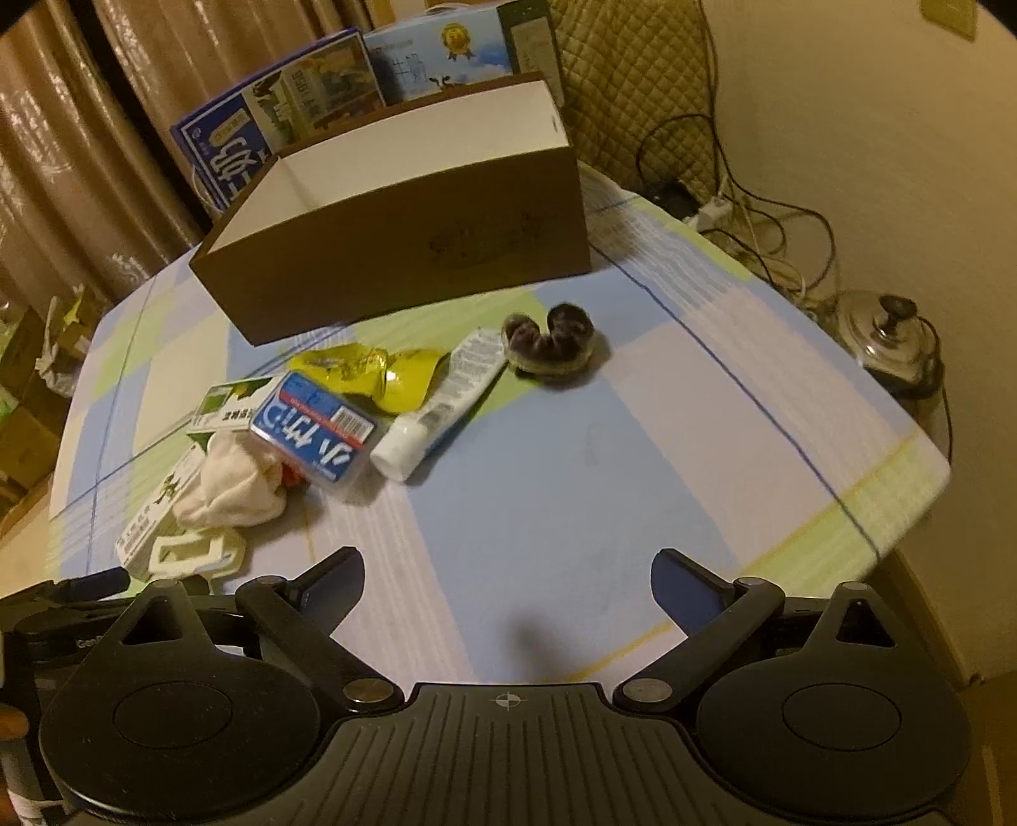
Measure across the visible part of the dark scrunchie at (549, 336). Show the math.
True span: about 5.9 cm
Edge pixels: (506, 353), (595, 332)
Span in pixels = sqrt((595 - 506)^2 + (353 - 332)^2) = 91 px
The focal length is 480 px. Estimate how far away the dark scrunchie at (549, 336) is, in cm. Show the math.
Depth = focal length * true span / span in pixels = 480 * 5.9 / 91 = 31.1 cm
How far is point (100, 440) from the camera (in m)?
0.43
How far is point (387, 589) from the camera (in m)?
0.26
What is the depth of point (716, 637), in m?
0.07
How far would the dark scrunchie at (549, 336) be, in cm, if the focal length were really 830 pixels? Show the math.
Depth = focal length * true span / span in pixels = 830 * 5.9 / 91 = 53.8 cm
